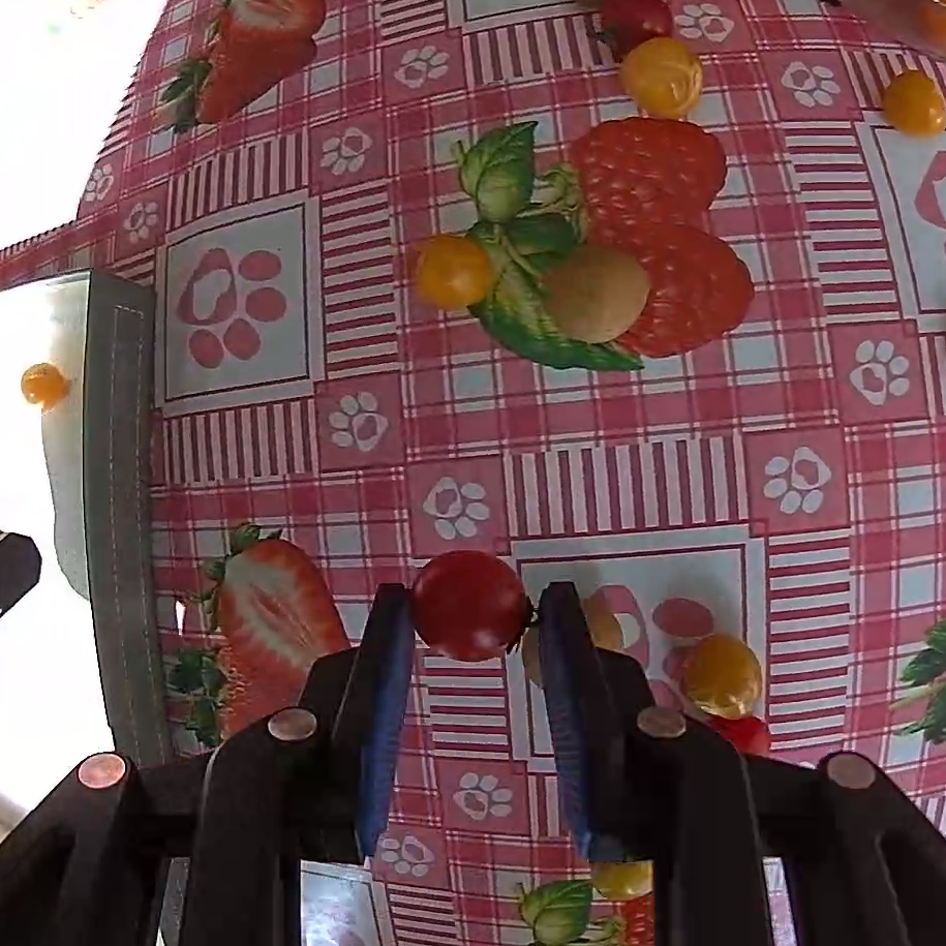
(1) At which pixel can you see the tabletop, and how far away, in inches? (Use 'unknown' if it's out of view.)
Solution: (799, 401), 6.2 inches
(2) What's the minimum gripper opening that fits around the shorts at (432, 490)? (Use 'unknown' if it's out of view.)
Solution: unknown
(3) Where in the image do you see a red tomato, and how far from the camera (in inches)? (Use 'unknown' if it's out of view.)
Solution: (468, 603), 4.4 inches
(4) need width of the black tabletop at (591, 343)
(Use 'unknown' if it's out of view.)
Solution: unknown
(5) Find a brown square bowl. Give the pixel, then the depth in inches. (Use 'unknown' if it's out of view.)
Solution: unknown
